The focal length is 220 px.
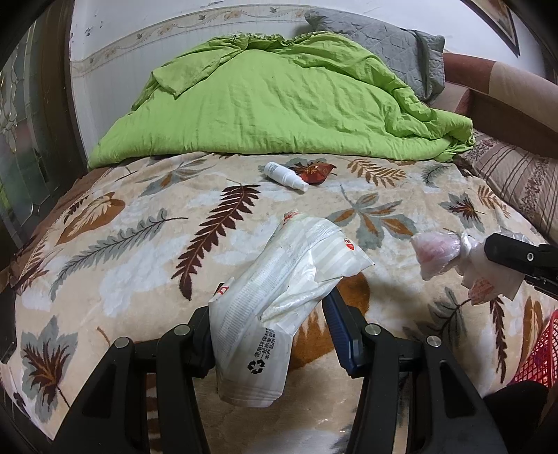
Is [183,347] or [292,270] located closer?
[183,347]

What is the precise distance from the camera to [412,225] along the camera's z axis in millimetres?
273

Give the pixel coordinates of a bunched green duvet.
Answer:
(272, 105)

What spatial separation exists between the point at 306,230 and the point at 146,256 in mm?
203

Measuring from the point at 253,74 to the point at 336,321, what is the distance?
0.66 meters

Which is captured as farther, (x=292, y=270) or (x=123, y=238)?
(x=123, y=238)

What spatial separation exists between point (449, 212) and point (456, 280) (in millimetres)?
184

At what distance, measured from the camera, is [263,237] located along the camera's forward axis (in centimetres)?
25.9

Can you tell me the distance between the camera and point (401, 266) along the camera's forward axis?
21.3 cm

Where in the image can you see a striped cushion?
(515,182)

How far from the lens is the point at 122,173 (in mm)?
436

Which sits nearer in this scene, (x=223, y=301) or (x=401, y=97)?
(x=223, y=301)

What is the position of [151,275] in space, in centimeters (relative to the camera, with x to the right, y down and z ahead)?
(-13.6, 4.6, 19.8)

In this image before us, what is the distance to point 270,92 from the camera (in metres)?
0.51

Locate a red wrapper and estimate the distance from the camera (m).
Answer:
[315,171], 0.352 m

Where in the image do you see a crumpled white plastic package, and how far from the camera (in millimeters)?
(279, 293), 95 millimeters

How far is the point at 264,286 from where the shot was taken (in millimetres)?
92

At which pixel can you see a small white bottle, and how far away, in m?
(284,175), 0.355 m

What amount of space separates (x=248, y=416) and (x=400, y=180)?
433 millimetres

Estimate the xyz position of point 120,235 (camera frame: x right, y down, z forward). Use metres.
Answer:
(-0.235, 0.005, 0.256)

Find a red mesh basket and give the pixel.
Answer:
(536, 360)

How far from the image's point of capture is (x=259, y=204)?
317 millimetres

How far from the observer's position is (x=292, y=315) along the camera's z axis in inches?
3.70
